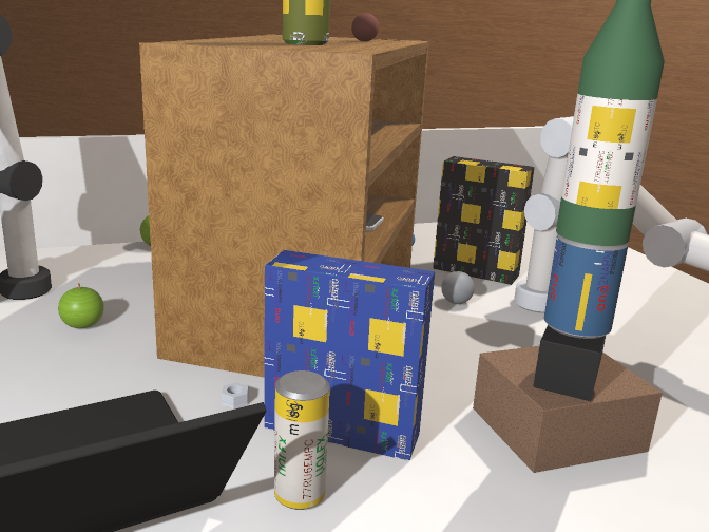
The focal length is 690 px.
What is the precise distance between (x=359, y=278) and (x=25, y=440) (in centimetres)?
41.5

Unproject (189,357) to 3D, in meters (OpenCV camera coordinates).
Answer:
(-0.232, 0.128, 0.957)

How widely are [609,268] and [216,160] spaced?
47.2 centimetres

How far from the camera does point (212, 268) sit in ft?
2.957

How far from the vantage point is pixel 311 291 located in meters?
0.746

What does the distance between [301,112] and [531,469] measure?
482 millimetres

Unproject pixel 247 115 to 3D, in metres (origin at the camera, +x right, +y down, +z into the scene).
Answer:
(-0.128, -0.180, 0.821)

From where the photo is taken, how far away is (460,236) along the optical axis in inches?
52.36

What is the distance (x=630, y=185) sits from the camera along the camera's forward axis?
2.366ft

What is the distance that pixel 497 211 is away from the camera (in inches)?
50.54

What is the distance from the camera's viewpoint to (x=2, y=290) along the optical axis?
3.708 feet

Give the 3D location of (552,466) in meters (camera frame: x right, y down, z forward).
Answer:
(0.220, 0.223, 0.781)

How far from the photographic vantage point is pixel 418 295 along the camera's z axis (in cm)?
71.3

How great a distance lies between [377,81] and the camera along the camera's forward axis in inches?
47.83

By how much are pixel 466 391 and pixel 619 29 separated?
0.483 meters

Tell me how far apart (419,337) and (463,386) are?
24.9 cm

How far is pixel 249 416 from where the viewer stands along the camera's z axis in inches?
21.32
